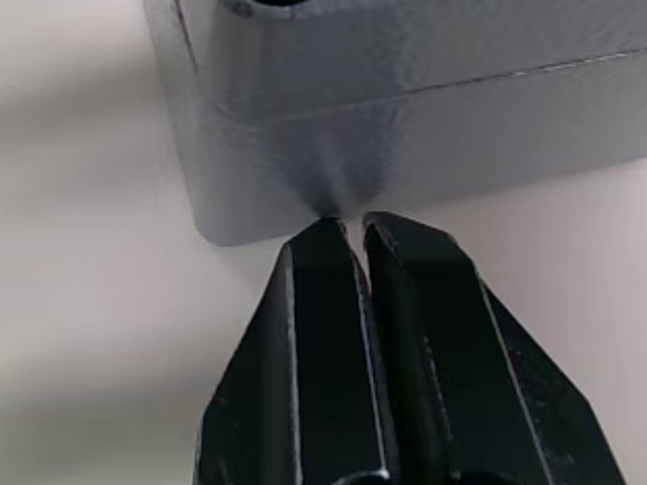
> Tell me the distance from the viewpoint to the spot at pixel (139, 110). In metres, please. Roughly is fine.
0.11
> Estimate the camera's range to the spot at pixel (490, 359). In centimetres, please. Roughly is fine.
7
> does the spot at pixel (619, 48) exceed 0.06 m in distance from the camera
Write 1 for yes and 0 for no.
1
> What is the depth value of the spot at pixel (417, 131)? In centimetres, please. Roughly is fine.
8
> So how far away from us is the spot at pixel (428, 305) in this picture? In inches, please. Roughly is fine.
3
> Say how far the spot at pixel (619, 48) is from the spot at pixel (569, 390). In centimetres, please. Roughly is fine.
3
